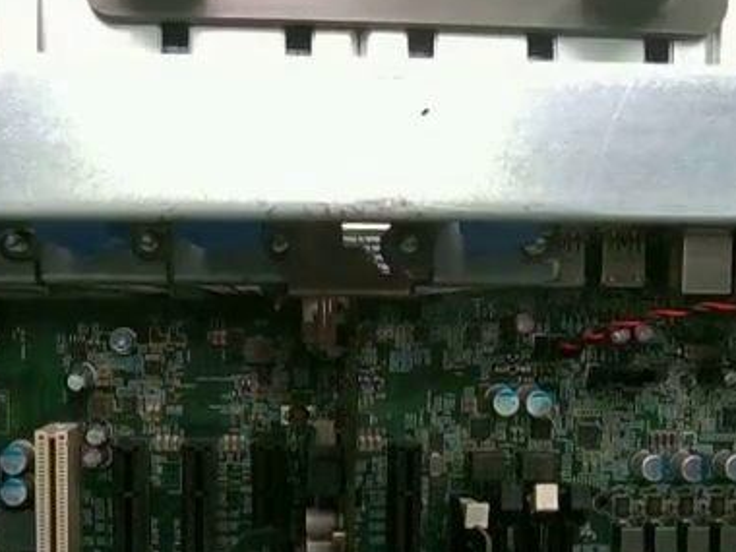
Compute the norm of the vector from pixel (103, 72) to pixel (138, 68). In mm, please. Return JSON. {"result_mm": 3}
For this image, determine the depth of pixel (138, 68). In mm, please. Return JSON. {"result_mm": 77}
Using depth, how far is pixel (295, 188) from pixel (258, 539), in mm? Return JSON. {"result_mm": 168}
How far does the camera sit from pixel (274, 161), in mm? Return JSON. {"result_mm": 78}
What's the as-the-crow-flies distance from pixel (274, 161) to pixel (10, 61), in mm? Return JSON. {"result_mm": 28}
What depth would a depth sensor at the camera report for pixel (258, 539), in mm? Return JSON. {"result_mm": 220}
